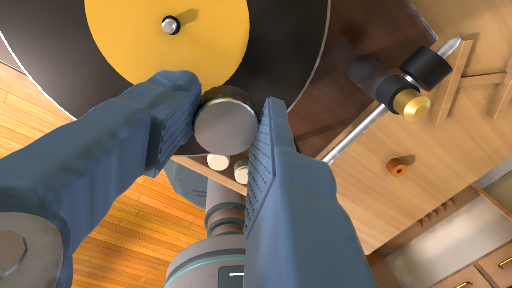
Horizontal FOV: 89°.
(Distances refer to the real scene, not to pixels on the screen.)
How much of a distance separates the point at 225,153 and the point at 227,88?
0.108 ft

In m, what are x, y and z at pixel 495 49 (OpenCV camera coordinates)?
(0.246, -0.097, 0.269)

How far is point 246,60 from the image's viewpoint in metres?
0.159

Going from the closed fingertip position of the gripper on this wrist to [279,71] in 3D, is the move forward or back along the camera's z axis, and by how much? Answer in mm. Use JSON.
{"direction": "forward", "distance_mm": 20}

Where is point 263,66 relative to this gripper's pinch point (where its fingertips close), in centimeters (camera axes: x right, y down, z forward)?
(0.4, -3.5, 1.8)

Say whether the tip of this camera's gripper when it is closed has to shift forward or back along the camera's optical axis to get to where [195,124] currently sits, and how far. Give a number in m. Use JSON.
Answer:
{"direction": "back", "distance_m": 0.020}

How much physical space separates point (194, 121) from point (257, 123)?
3.0 cm

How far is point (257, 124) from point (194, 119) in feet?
0.100

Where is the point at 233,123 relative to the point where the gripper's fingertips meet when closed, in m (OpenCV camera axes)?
(-0.011, 0.002, -0.017)

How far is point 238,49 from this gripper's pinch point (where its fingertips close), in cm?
4.6

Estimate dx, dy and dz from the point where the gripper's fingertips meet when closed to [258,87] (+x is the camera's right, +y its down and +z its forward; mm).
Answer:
(1, -24, 25)

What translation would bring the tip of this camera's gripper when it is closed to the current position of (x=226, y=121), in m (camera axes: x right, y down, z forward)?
(-0.015, 0.002, -0.018)

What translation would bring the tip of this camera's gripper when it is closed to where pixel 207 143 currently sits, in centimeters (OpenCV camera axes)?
(-2.5, 1.2, -1.3)

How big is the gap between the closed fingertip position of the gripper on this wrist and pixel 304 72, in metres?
0.050

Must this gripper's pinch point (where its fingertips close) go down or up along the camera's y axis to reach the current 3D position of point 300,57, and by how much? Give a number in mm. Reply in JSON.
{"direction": "up", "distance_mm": 41}

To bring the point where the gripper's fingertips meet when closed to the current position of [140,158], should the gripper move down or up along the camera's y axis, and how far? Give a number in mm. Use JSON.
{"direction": "down", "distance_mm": 18}

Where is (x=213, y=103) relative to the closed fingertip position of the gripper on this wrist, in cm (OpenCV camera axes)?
(-2.0, -0.6, -2.4)

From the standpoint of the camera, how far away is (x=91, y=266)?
163.1cm

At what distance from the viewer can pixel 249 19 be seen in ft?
0.481

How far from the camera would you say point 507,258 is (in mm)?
1017
